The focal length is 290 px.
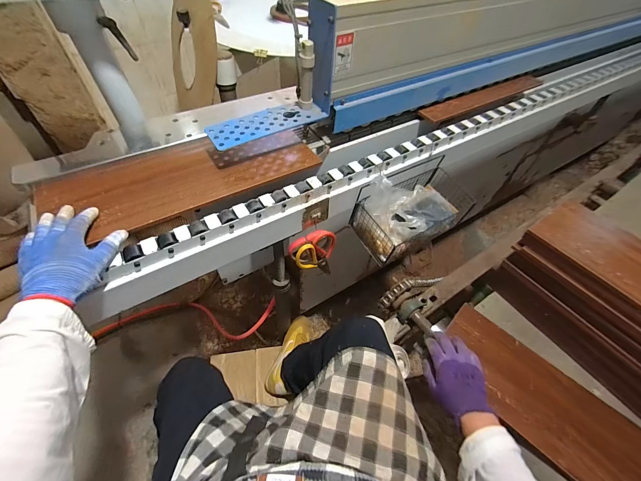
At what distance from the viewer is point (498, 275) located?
2.230 ft

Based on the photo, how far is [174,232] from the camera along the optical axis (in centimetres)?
46.7

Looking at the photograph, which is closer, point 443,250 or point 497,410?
point 497,410

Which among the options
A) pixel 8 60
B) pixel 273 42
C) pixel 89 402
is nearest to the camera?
pixel 273 42

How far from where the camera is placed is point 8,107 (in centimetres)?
157.9

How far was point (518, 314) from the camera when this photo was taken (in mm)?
680

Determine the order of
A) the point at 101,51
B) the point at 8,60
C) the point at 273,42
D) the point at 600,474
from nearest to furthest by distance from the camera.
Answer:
the point at 600,474
the point at 101,51
the point at 273,42
the point at 8,60

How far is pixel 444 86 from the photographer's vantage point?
72.2 centimetres

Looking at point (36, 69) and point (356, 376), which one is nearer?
point (356, 376)

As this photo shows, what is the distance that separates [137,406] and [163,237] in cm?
105.0

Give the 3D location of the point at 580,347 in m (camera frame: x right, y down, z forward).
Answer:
(0.524, 0.215, 0.590)

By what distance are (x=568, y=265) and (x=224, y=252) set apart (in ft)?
2.081

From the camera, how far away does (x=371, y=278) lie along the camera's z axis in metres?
1.484

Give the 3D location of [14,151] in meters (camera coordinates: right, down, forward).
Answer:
(-1.570, -0.455, 1.504)

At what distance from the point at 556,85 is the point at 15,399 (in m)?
1.429

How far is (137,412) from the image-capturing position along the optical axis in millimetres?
1130

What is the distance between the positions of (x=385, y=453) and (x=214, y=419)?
30.2 centimetres

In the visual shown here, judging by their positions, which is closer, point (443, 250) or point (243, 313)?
point (243, 313)

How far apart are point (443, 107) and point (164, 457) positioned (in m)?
0.941

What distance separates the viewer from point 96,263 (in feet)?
1.311

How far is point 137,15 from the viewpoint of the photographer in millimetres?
1692

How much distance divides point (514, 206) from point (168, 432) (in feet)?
7.762

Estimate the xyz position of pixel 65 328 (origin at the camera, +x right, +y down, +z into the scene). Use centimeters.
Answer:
(-30.5, 10.5, 35.1)
